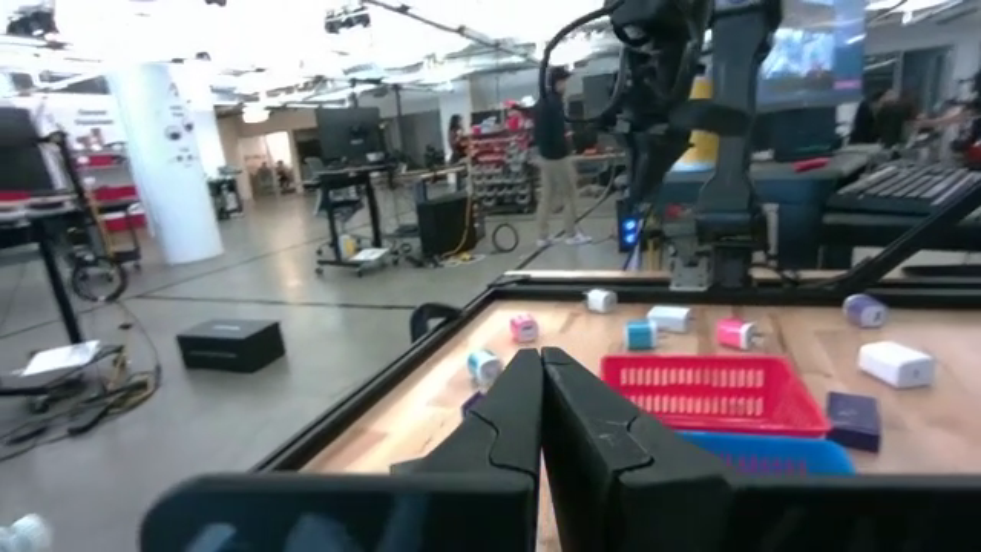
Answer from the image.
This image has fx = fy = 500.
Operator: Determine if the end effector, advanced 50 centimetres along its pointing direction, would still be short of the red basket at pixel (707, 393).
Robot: nope
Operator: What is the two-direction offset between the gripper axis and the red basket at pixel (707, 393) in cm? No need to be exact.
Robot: Correction is 18 centimetres right and 19 centimetres down.
